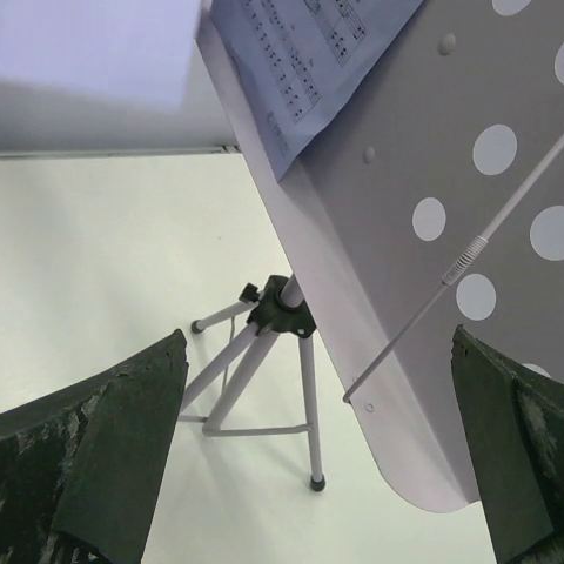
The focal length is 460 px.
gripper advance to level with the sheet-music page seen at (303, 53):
18.6 cm.
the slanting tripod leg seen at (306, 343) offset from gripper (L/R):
2.1 cm to the left.
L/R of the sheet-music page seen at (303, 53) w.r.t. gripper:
Left.
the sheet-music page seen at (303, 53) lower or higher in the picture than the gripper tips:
Higher.
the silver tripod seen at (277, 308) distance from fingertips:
24.2 cm.
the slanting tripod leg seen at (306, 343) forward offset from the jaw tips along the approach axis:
15.1 cm.
